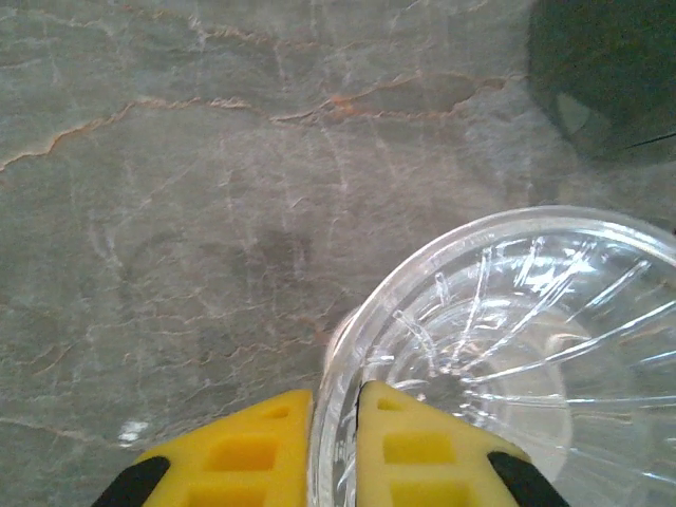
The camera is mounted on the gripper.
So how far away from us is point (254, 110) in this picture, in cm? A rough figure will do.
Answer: 16 centimeters
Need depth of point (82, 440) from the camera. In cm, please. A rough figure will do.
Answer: 14 centimeters
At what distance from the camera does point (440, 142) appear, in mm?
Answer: 166 millimeters
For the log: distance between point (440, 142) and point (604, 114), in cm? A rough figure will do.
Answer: 8 centimeters
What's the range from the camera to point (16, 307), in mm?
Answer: 143 millimeters
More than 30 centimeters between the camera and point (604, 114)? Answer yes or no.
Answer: no
